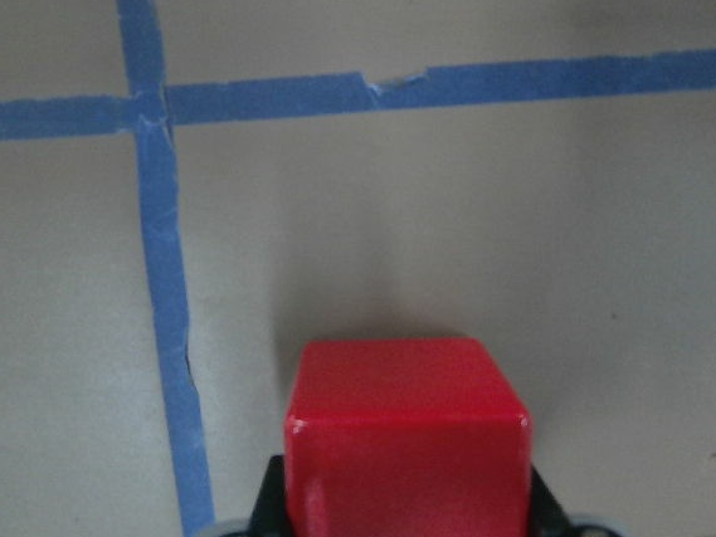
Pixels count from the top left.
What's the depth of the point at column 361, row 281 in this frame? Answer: ~15.9 centimetres.
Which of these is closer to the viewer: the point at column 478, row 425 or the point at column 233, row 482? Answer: The point at column 478, row 425.
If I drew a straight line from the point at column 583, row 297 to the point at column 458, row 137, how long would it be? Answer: ~5.6 centimetres.
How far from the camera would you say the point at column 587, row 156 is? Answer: ~15.4 centimetres.
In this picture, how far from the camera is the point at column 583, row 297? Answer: ~16.1 centimetres.
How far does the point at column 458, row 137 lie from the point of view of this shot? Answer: ~15.3 centimetres.
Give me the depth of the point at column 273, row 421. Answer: ~16.6 centimetres.
